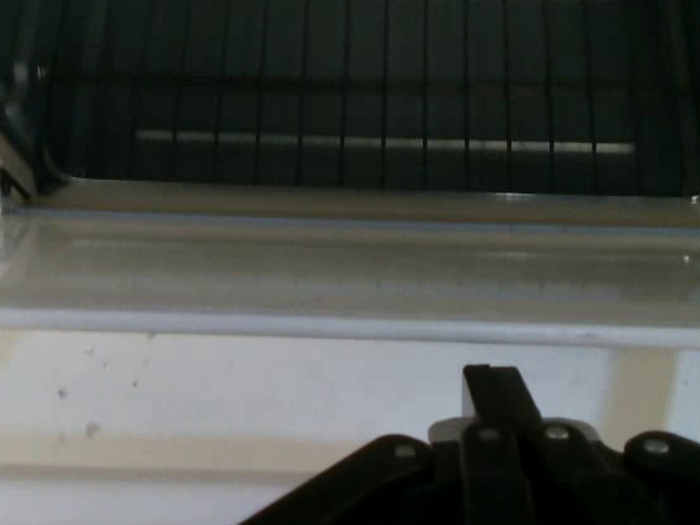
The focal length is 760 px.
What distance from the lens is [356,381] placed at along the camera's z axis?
44.0 cm

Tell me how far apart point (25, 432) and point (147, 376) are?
0.072 m

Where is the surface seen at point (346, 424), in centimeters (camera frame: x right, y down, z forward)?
(-0.2, 9.1, 42.9)

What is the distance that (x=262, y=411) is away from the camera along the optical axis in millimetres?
435

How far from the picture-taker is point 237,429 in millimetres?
431

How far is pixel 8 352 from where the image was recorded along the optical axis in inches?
17.84

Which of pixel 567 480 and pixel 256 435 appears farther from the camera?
pixel 256 435

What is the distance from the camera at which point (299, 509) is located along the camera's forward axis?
11.5cm

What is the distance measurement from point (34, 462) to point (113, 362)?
0.067m

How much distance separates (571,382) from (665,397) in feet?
0.175

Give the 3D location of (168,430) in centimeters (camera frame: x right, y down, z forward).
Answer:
(-10.2, 9.5, 43.2)

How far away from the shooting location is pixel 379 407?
0.433 metres

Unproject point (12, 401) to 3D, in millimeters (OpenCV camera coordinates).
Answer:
(-194, 80, 443)

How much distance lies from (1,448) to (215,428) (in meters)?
0.120

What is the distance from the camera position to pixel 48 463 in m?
0.427

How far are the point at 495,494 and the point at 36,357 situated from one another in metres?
0.401

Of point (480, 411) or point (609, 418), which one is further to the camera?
point (609, 418)

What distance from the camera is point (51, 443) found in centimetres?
43.2

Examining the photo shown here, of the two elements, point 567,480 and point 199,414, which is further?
point 199,414

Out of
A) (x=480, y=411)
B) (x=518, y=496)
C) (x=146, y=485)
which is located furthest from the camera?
(x=146, y=485)

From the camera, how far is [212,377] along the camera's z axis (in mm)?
443

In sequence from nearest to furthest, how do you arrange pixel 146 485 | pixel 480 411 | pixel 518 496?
pixel 518 496, pixel 480 411, pixel 146 485

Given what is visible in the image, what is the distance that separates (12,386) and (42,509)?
0.263 ft
